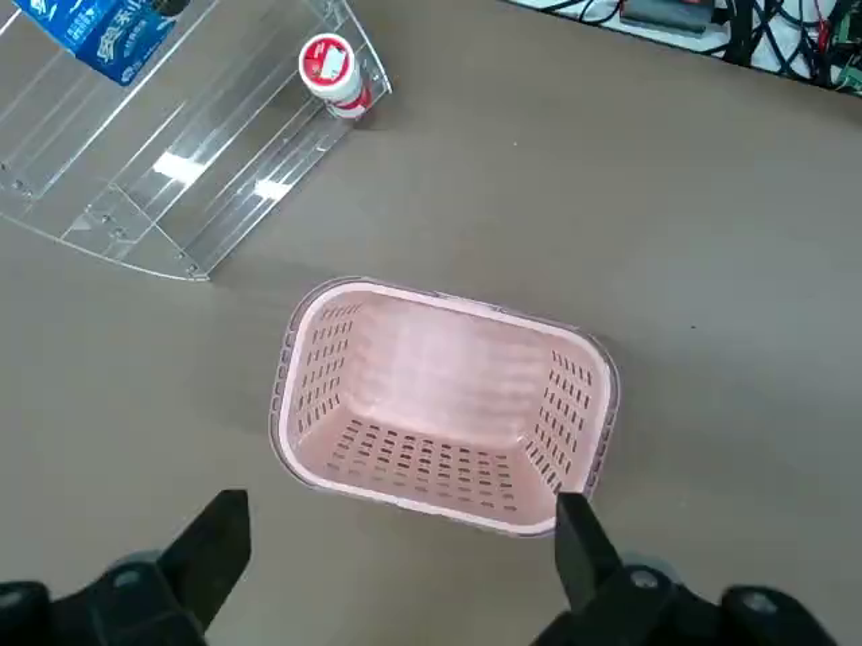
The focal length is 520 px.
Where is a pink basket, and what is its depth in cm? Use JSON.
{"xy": [459, 409], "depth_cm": 63.7}
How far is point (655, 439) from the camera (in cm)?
64.1
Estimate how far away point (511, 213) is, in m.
0.61
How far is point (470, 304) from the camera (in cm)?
46.2
